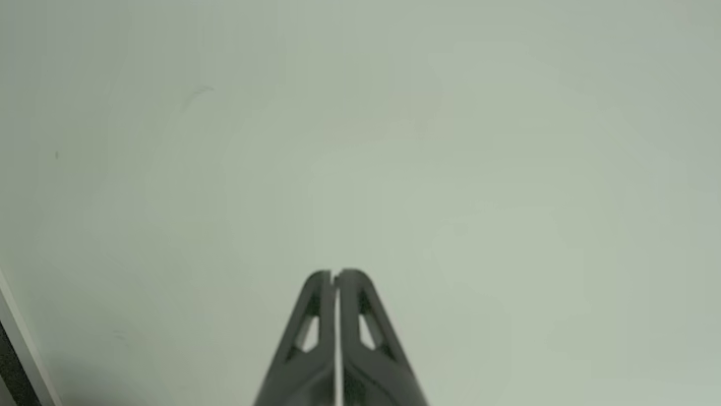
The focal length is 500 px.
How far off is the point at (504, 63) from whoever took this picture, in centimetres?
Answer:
54.1 cm
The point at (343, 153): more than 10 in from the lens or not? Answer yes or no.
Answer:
yes
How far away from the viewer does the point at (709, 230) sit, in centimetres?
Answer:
63.8 cm
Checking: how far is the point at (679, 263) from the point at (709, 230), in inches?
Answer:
2.1 in
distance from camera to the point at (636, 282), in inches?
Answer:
26.5 in
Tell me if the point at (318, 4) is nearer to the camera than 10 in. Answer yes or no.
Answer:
no
